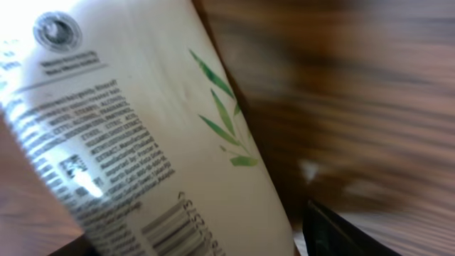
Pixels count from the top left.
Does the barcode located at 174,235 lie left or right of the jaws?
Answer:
left
